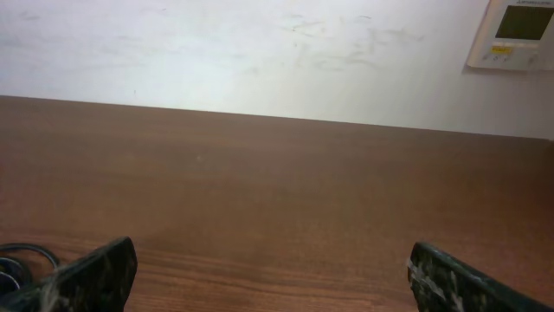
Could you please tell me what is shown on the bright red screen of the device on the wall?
The screen of the device on the wall is dark, not bright red, and nothing readable is showing on it.
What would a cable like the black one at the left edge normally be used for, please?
Carrying power or signals
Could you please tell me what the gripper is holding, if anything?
The gripper isn't holding anything.
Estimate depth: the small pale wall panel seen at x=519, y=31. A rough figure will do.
~50 cm
